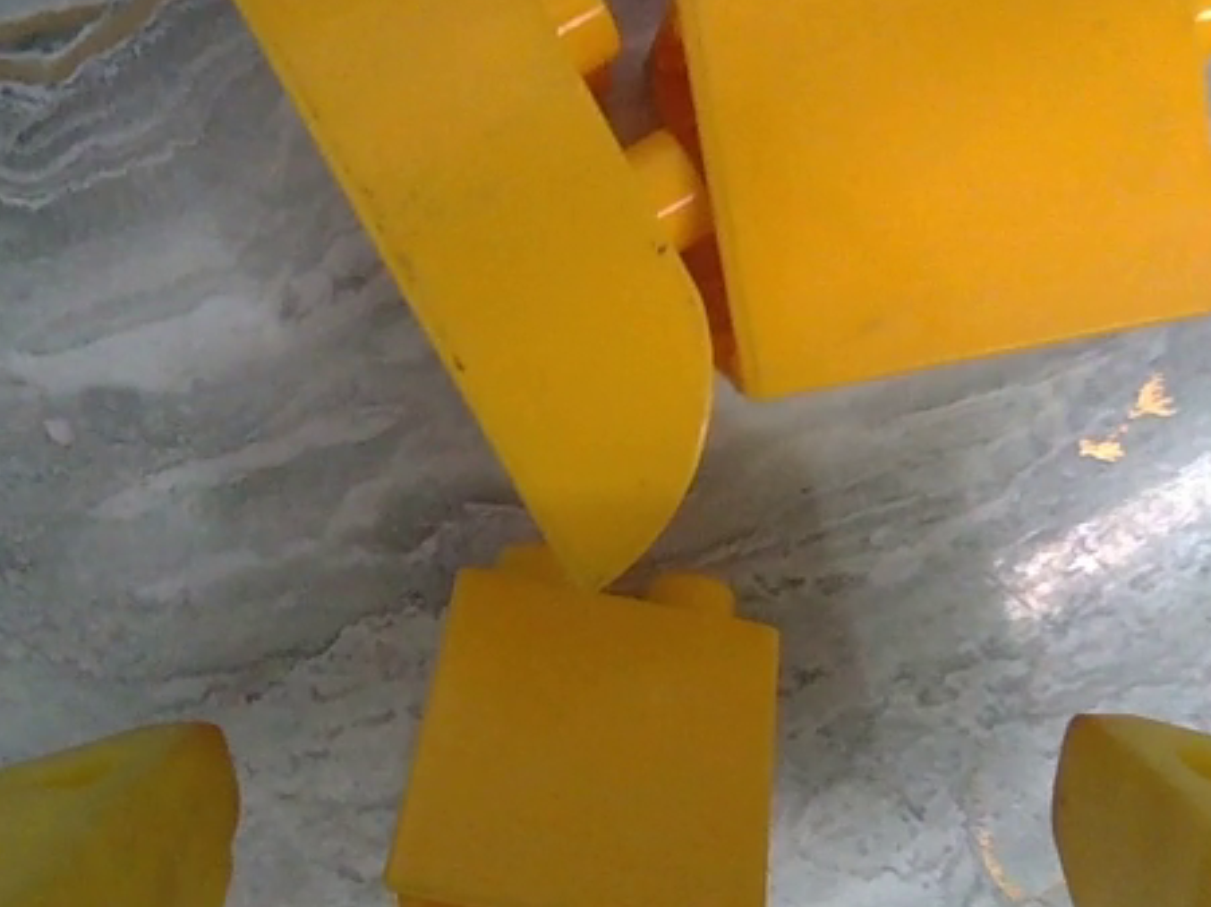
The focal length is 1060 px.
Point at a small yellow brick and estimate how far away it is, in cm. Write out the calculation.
Pixel: (589, 768)
Opposite edges: (420, 733), (769, 798)
Span in pixels = √((769 - 420)² + (798 - 733)²) = 355 px
Real span ≈ 3.2 cm
Depth = focal length · real span / span in pixels = 1060 · 3.2 / 355 = 9.6 cm
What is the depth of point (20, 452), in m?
0.109
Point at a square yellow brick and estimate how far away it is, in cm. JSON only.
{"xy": [949, 140], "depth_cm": 7.8}
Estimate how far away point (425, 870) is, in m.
0.090
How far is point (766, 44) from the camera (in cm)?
7.6
